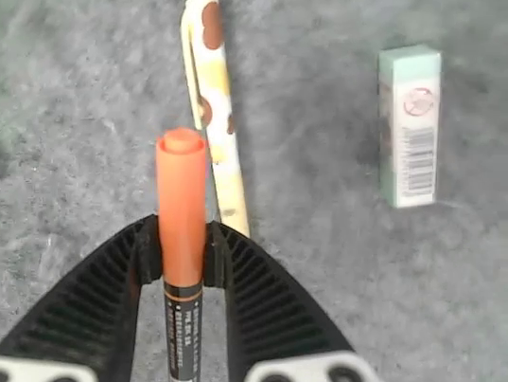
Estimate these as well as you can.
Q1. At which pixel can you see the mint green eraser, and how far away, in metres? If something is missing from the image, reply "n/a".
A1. x=410, y=124, 0.16 m

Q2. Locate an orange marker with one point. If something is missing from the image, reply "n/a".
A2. x=180, y=182

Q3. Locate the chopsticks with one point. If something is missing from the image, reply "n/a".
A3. n/a

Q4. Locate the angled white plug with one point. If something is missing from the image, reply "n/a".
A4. n/a

